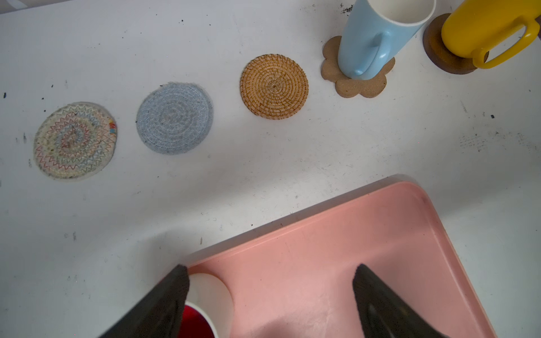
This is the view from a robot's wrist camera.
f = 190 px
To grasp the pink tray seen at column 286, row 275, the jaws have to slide right.
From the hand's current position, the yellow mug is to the right.
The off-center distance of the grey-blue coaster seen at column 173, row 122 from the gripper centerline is 137 mm left.
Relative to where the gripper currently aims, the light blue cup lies 125 mm right and 124 mm up.
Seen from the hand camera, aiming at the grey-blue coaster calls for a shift up.
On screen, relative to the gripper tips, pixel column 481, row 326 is lower.
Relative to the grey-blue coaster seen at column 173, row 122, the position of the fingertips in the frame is lower.
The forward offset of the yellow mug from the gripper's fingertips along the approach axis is 258 mm.
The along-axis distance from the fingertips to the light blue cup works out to 186 mm.
